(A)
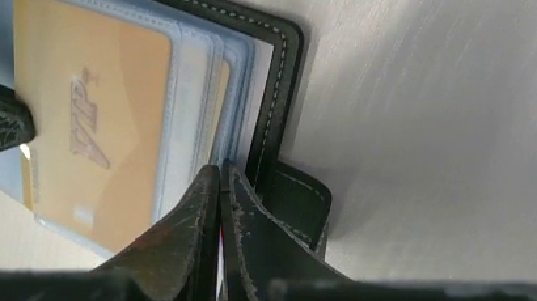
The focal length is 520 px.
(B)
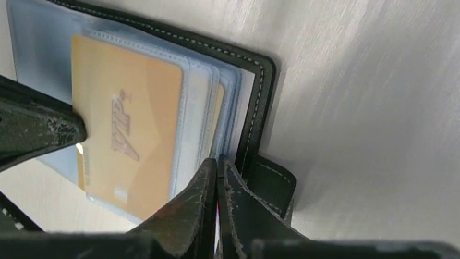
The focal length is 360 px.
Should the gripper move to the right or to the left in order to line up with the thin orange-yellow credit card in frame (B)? left
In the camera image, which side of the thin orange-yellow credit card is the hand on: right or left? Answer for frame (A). right
